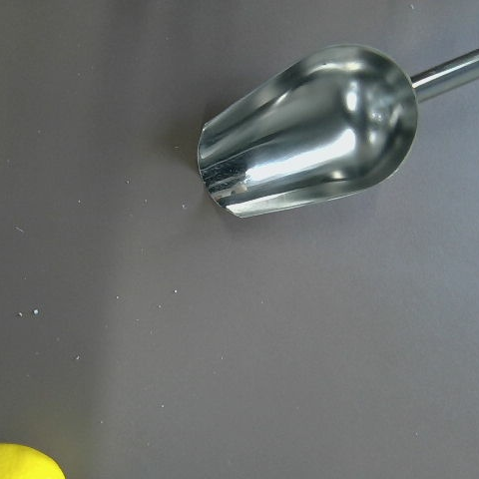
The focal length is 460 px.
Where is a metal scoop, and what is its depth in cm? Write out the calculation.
Position in the image: (309, 135)
Opposite edges: (335, 46), (393, 172)
Size in pixels = √((393 - 335)² + (172 - 46)²) = 139 px
Physical size ≈ 9.2 cm
Depth = focal length · physical size / size in pixels = 460 · 9.2 / 139 = 30.4 cm
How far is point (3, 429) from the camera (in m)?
0.340
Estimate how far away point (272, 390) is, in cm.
35.1
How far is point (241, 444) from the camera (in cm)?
35.2
